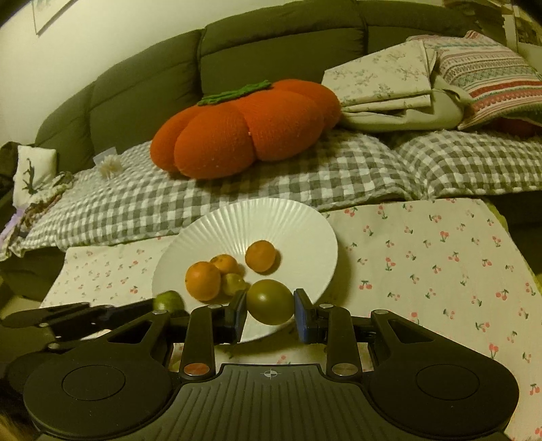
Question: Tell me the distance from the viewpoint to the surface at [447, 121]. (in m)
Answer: 0.371 meters

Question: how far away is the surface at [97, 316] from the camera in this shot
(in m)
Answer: 0.156 meters

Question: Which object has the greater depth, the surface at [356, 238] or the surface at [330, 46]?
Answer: the surface at [330, 46]

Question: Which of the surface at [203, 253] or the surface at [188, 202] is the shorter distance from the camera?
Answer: the surface at [203, 253]

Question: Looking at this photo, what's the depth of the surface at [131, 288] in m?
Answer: 0.321 meters

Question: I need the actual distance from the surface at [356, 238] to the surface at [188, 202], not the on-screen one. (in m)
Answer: 0.260 meters

